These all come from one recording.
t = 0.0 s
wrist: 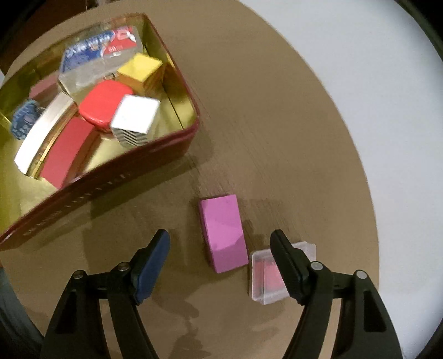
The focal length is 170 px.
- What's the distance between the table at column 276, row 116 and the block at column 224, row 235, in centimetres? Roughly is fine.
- About 14 centimetres.
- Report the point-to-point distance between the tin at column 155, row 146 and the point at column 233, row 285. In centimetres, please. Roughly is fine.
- About 13 centimetres.
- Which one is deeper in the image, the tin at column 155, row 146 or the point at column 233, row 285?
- The point at column 233, row 285.
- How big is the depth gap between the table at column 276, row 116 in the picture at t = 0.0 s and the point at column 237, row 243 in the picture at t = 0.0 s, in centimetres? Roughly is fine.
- About 5 centimetres.
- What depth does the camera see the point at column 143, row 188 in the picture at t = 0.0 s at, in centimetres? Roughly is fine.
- About 12 centimetres.
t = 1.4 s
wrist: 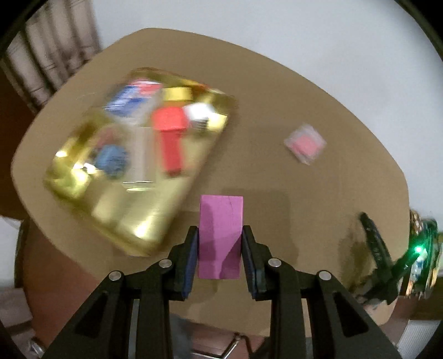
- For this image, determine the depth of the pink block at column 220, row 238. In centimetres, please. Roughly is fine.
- About 11 centimetres.
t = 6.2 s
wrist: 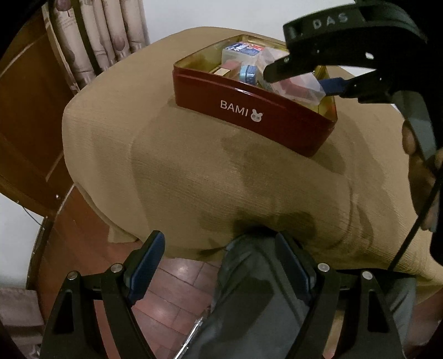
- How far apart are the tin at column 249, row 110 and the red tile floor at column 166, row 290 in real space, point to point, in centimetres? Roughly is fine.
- About 73 centimetres.
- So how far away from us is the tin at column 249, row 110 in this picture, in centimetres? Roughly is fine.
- About 15 centimetres.
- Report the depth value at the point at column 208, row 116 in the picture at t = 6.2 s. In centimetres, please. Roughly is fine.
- About 18 centimetres.
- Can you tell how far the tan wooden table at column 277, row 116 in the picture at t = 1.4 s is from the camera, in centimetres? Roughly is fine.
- About 30 centimetres.
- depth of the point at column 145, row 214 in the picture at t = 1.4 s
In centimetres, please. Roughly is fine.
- About 20 centimetres.
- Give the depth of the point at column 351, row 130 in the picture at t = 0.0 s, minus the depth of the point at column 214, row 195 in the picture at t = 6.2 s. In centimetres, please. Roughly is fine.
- 12 centimetres.
